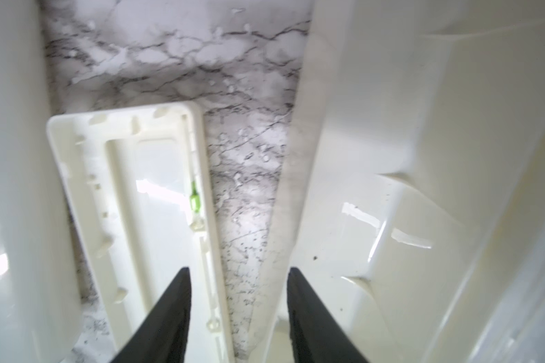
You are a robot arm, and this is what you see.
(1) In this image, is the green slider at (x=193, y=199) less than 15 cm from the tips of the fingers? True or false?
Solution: true
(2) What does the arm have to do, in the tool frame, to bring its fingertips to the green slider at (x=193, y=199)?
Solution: left 3.8 cm; down 2.1 cm; forward 8.2 cm
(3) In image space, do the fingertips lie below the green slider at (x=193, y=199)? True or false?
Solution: true
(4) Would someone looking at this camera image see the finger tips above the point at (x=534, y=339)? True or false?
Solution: true
